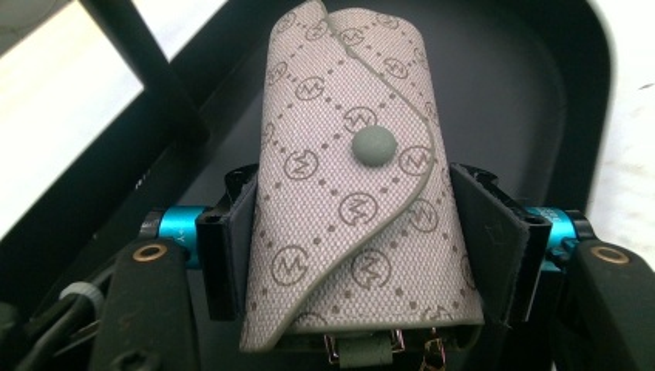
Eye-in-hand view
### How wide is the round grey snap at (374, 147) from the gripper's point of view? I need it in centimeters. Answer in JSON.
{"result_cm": 1.0}

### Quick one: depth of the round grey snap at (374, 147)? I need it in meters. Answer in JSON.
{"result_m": 0.078}

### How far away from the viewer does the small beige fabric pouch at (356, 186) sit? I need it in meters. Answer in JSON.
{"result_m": 0.077}

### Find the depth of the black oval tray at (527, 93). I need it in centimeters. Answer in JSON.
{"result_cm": 15.2}

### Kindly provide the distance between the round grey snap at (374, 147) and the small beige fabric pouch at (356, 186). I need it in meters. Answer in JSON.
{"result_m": 0.010}

